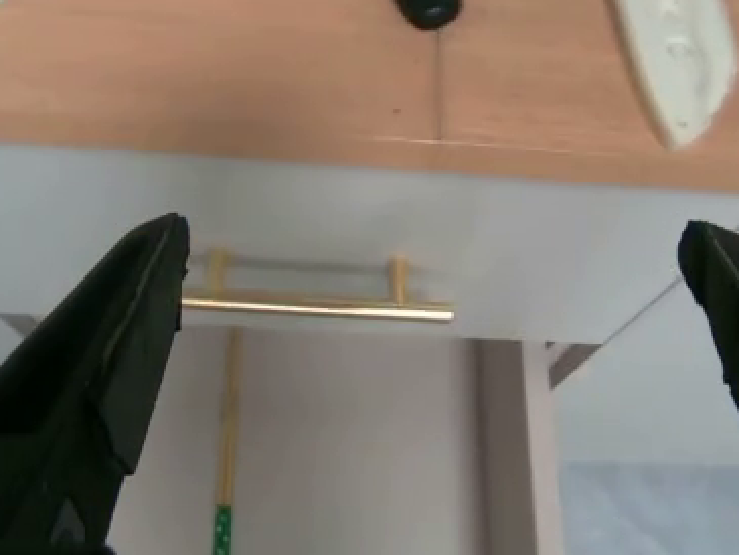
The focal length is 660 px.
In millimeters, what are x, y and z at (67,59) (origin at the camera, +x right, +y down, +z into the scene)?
(-108, -78, 238)

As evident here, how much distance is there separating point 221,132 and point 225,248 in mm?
120

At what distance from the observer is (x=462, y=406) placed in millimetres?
599

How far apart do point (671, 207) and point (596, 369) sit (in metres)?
0.270

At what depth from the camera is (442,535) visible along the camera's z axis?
0.556m

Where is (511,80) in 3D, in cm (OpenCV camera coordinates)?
(5.5, -7.6, 25.2)

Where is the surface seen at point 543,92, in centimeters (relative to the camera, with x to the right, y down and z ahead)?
(6.7, -7.1, 25.1)

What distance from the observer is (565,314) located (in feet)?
1.415

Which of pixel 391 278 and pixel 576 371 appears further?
pixel 576 371

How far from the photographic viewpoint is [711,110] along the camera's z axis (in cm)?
25.1

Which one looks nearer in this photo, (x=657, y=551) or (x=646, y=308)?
(x=646, y=308)

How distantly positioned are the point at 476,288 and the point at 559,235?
0.072 meters

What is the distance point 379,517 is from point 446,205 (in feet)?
1.133

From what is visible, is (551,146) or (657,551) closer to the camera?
(551,146)

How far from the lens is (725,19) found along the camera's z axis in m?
0.275

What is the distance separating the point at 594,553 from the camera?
929mm

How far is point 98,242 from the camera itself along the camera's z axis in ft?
1.123

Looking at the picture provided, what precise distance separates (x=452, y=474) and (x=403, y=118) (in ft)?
1.333

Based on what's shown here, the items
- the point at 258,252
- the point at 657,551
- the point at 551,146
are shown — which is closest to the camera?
the point at 551,146

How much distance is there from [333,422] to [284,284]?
23.1cm

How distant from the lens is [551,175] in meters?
0.257

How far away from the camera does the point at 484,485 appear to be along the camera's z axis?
1.876 feet

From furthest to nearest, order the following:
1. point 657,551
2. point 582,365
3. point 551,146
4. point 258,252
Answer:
point 657,551 > point 582,365 > point 258,252 > point 551,146
